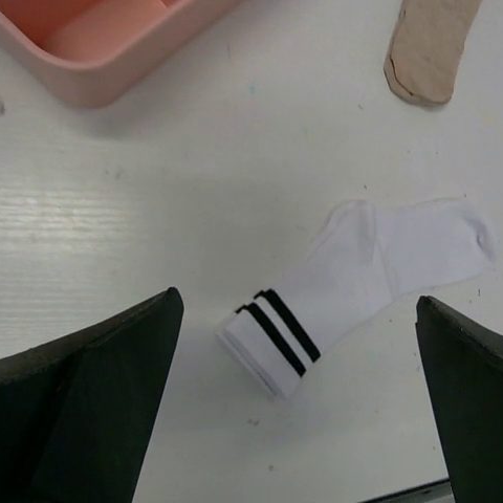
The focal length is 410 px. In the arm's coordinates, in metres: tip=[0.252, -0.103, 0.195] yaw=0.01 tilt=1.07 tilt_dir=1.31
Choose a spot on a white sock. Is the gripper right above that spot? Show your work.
White sock: pixel (372, 256)
Where the gripper would land: (203, 303)
Gap right in the picture ≈ 0.150 m
Gap up in the picture ≈ 0.044 m
Picture right, in the arm's axes = (cos(yaw), sin(yaw)) = (cos(0.01), sin(0.01)) = (1.000, 0.010)
Picture up, in the arm's axes = (-sin(yaw), cos(yaw)) = (-0.010, 1.000)
Move = gap right × picture right + gap up × picture up = 0.150 × (1.000, 0.010) + 0.044 × (-0.010, 1.000) = (0.150, 0.045) m
Target = tip + move = (0.252, -0.103) + (0.150, 0.045) = (0.402, -0.058) m
Distance to move = √(0.150² + 0.045²) = 0.157 m
Lined up (within 0.02 m)? 0.157 ≥ 0.02, so no
